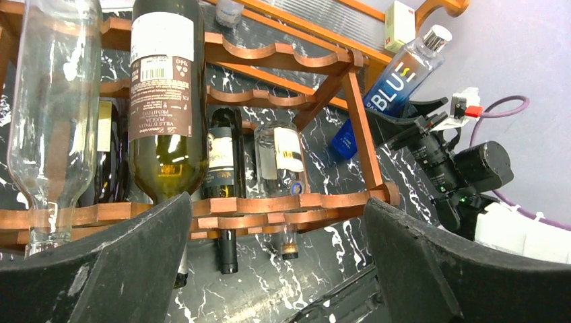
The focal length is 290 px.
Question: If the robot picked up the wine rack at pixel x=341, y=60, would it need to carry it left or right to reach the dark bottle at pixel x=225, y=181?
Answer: left

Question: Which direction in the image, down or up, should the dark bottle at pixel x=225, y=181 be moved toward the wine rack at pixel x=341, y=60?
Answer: up

